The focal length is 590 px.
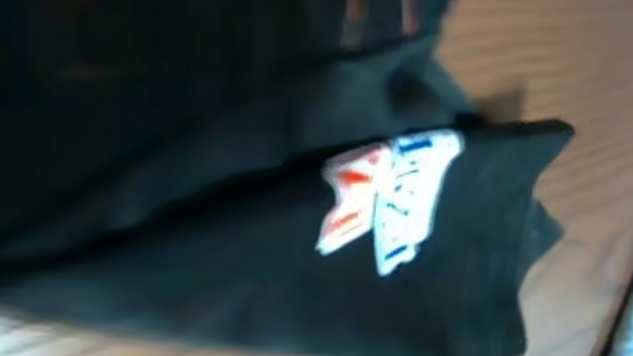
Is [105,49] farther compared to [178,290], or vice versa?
[178,290]

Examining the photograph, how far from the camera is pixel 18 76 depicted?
90 mm

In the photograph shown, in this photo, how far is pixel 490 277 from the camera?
0.726 feet

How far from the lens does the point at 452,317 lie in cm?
20.8

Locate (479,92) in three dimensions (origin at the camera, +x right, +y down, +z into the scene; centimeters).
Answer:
(4.9, -2.6, 18.9)

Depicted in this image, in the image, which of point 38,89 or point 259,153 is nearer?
point 38,89

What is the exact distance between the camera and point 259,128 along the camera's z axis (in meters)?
0.130

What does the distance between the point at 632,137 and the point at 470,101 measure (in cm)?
14.0

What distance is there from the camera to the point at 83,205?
4.08 inches

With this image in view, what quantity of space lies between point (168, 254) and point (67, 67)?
1.69 inches

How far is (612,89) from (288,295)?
18.1 cm

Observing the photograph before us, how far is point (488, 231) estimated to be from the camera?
0.694 ft

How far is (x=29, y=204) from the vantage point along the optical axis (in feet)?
0.315

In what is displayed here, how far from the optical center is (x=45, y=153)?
0.316 feet

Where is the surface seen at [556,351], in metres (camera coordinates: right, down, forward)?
(0.114, 0.084, 0.296)

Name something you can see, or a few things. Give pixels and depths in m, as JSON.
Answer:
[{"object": "black jersey", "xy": [9, 92], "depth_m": 0.090}]

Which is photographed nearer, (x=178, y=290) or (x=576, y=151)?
(x=178, y=290)

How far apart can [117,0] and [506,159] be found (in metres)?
0.140
